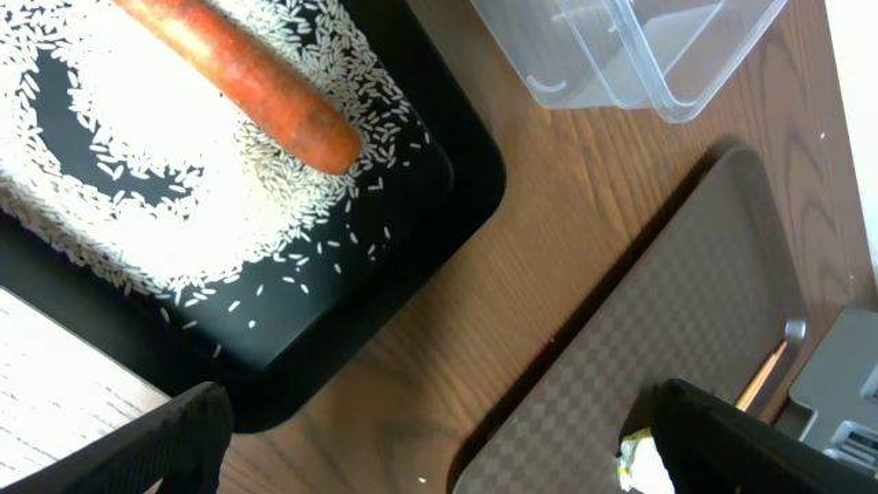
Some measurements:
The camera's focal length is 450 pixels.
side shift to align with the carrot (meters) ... left: 0.077
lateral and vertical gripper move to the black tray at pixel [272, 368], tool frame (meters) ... left: 0.088, down: 0.087
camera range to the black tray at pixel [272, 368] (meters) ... 0.233
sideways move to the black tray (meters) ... left: 0.088
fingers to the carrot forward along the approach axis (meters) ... 0.125
